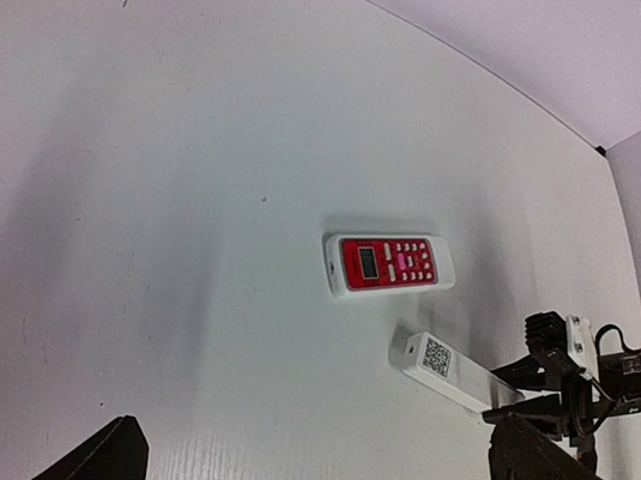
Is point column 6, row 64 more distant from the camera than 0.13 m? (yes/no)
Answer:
yes
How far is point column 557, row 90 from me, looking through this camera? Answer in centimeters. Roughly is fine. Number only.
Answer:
68
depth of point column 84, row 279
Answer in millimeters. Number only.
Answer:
248
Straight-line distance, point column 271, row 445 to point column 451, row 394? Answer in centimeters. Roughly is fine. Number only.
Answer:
17
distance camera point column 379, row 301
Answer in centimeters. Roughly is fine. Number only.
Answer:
35
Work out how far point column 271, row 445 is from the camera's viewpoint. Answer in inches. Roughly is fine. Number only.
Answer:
10
